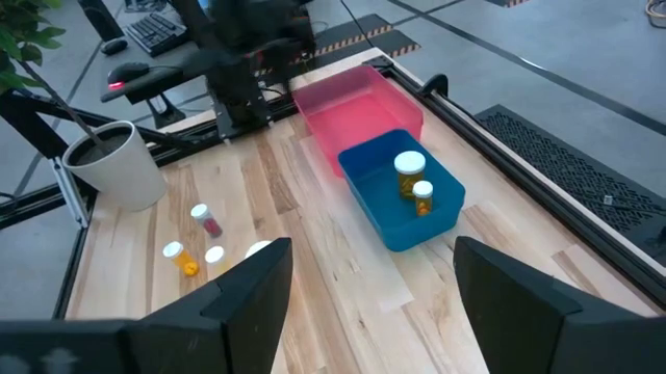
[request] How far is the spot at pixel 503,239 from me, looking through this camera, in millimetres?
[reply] 461 mm
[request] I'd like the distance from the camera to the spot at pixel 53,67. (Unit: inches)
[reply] 140 in
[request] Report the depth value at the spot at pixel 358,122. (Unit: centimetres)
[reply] 74 cm
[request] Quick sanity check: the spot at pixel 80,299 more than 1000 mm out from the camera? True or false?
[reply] False
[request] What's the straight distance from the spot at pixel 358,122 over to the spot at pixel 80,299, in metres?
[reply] 0.61 m
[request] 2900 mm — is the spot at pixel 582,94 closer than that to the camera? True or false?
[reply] True
